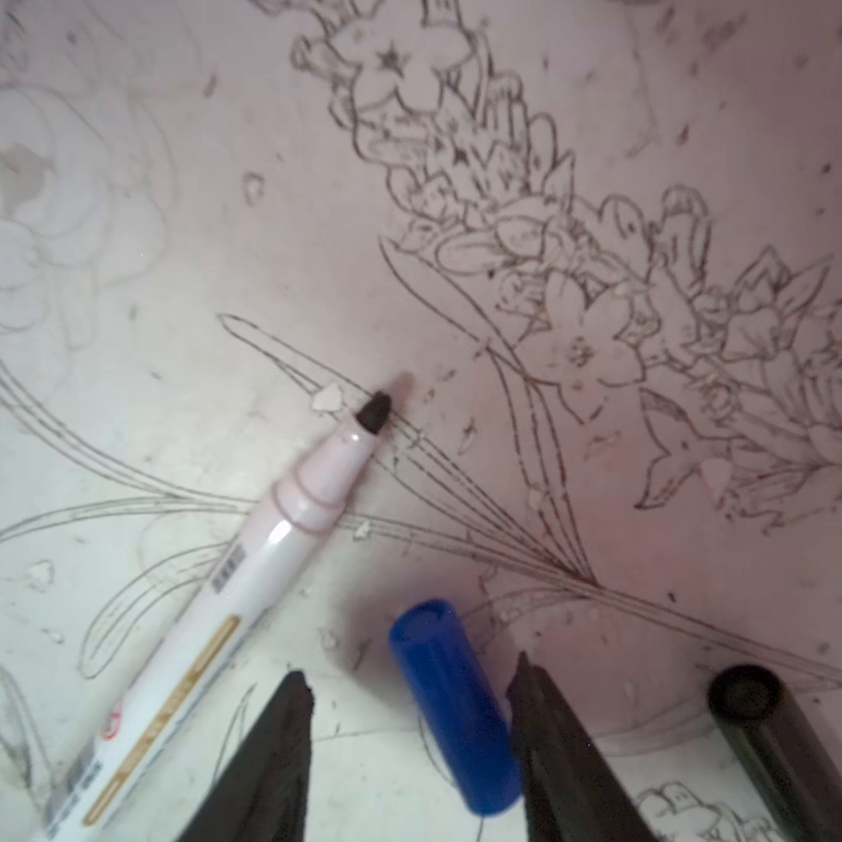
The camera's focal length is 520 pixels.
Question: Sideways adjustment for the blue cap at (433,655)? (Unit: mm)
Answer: 5 mm right

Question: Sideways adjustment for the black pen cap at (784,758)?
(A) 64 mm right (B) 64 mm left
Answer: A

